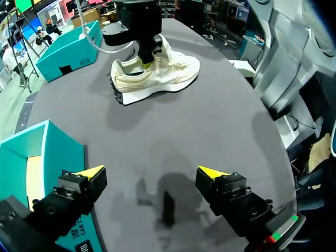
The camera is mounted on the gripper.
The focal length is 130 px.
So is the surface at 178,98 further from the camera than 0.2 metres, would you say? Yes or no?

Yes.

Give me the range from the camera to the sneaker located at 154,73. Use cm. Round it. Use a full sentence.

Along the camera's viewing axis, the sneaker located at 154,73 is 29 centimetres out.

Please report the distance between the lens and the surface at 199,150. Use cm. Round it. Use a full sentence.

Relative to the camera, the surface at 199,150 sits at a depth of 29 centimetres.

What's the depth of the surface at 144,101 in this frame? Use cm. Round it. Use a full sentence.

The distance from the camera to the surface at 144,101 is 34 centimetres.

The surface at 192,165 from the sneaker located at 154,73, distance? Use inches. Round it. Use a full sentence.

The sneaker located at 154,73 lies at a distance from the surface at 192,165 of about 9 inches.

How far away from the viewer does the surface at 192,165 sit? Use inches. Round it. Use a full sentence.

From the viewpoint of this photo, the surface at 192,165 is 11 inches away.

